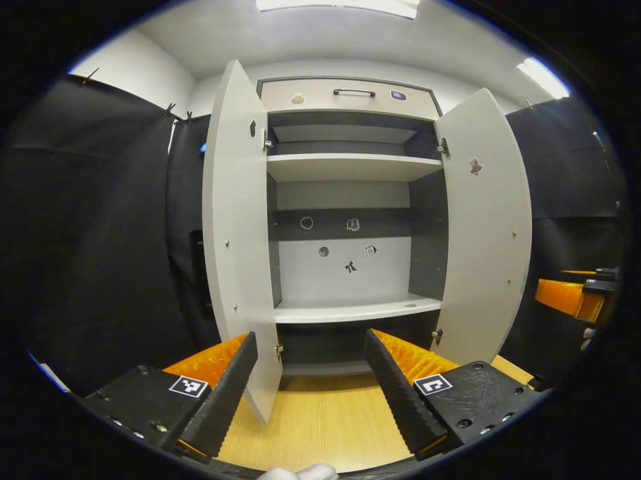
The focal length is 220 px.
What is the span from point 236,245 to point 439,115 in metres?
0.621

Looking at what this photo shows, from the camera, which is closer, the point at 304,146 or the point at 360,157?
the point at 360,157

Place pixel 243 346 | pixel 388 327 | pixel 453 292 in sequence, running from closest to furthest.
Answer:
1. pixel 243 346
2. pixel 453 292
3. pixel 388 327

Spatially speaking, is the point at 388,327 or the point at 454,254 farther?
the point at 388,327

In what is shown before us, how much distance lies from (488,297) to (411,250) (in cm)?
42.2

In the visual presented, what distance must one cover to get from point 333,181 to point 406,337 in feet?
2.212

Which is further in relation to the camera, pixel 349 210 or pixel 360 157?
pixel 349 210

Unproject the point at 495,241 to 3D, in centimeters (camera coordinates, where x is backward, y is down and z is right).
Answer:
(-31.4, 0.2, 34.2)

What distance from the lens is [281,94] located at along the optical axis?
0.410 meters

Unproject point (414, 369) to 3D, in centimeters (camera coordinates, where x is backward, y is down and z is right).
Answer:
(-8.3, 7.5, 4.9)

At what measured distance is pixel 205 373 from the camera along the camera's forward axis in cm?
7.7

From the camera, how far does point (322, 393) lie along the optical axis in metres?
0.526

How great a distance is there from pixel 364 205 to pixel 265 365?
2.033 feet

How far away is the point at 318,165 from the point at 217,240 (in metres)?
0.376

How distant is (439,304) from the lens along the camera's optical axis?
1.644 ft

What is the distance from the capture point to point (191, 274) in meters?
0.851

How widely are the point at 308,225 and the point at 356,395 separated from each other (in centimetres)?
67.5

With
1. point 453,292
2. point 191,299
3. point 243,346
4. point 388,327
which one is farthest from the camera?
point 191,299

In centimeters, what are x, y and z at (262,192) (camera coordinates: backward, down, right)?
(-43.7, -11.7, -12.3)

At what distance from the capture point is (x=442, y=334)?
18.42 inches

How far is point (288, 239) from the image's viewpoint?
0.714 metres

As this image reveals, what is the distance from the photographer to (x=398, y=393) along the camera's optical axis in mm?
69

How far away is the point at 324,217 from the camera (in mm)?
714
